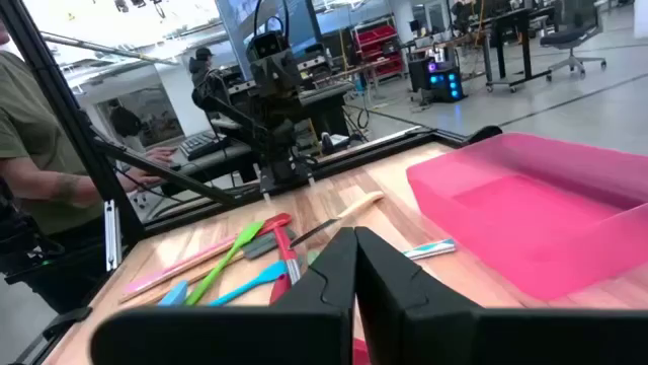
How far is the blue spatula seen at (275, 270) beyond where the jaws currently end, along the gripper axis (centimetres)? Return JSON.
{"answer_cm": 28.3}
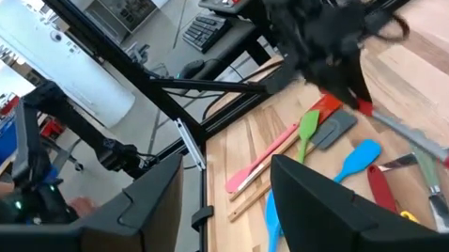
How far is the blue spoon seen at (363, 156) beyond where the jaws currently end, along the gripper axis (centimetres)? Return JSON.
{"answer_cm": 32.5}
